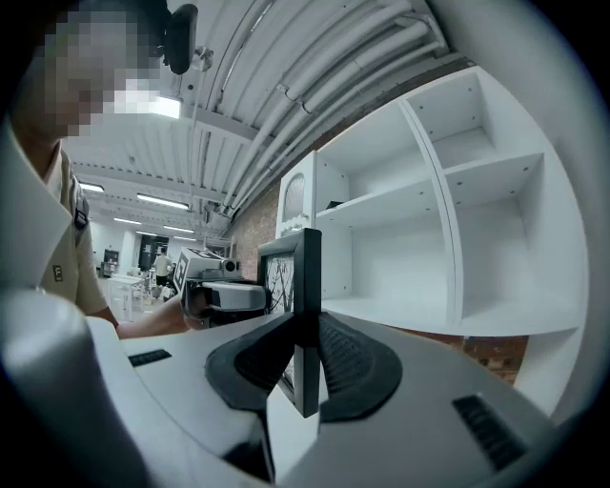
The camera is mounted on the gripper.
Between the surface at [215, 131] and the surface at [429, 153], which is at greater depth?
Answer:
surface at [215, 131]
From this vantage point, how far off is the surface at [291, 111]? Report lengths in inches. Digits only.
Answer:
42.5
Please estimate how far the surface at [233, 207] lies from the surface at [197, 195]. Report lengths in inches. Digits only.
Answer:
35.5
